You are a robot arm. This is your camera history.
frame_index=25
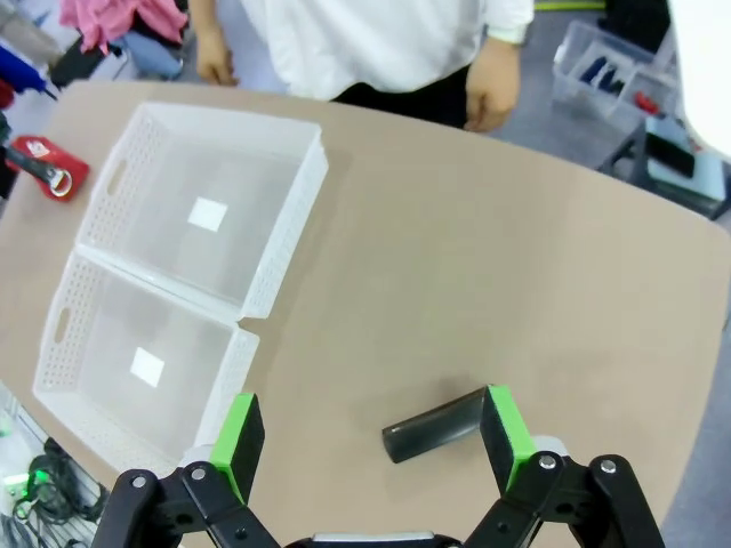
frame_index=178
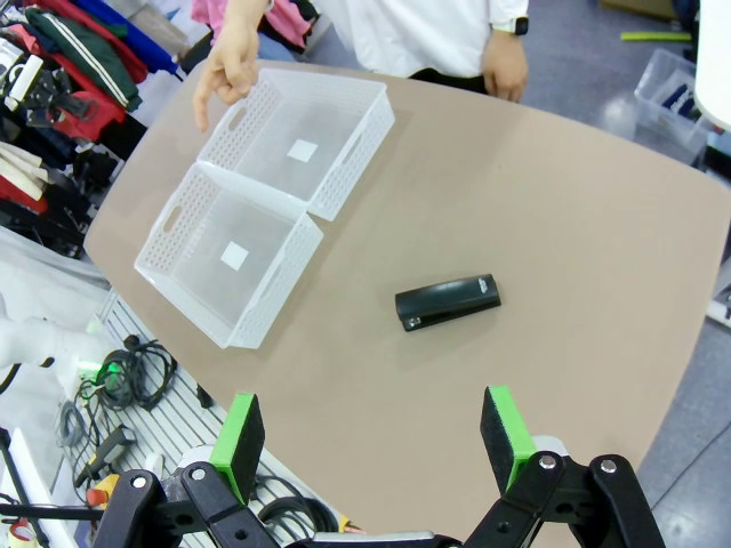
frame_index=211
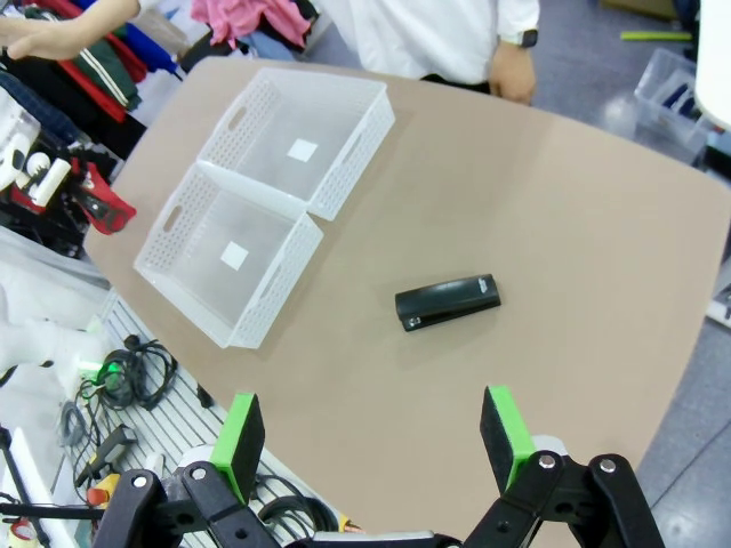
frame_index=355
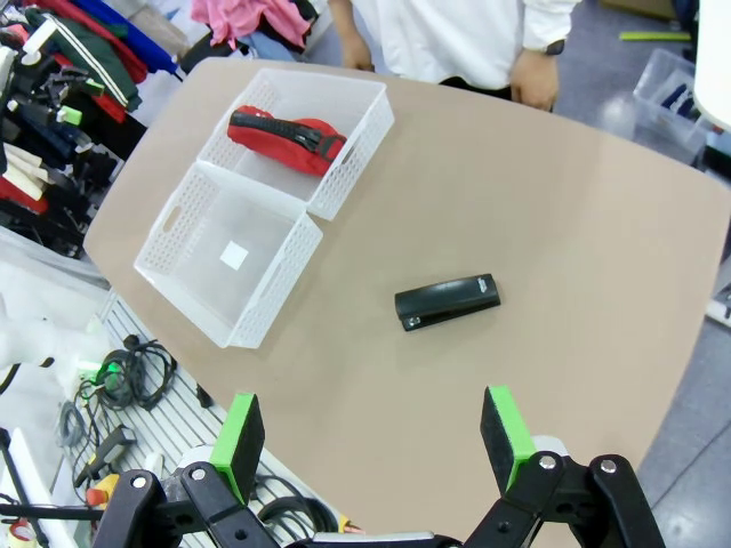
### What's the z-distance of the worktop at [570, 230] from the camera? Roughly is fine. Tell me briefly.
46 cm or so.

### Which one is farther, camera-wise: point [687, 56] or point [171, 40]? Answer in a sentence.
The farther one is point [171, 40].

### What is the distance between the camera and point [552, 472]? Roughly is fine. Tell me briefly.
9 cm or so.

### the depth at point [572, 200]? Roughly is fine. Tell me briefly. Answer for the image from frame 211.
About 47 cm from the camera.

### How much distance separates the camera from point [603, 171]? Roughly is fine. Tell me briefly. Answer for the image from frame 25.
About 123 cm from the camera.

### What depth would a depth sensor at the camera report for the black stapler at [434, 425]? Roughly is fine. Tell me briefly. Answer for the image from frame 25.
Depth: 35 cm.

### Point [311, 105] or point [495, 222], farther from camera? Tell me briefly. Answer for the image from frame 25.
Point [311, 105], I'd say.

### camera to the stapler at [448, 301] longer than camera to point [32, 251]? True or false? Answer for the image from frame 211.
false

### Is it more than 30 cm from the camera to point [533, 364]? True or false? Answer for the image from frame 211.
true

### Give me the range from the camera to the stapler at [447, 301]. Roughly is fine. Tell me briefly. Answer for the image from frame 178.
Around 45 cm.

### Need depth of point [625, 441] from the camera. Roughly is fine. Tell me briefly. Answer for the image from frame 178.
Maybe 36 cm.

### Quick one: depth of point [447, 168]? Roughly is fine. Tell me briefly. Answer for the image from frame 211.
Somewhere near 55 cm.

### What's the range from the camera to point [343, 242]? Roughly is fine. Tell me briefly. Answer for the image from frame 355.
Depth: 58 cm.

